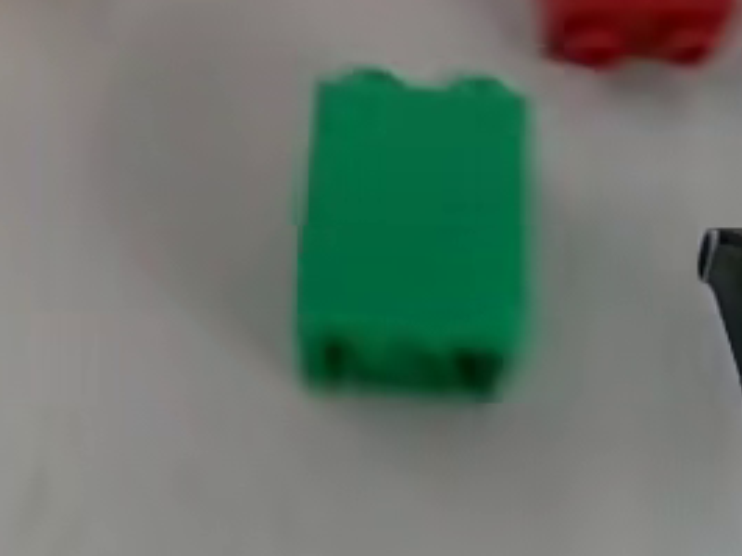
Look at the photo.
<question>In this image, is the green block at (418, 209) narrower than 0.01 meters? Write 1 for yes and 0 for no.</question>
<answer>0</answer>
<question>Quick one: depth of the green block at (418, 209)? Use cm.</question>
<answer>It's about 14.8 centimeters away.</answer>
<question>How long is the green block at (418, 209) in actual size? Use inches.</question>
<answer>Best guess, 1.7 inches.</answer>
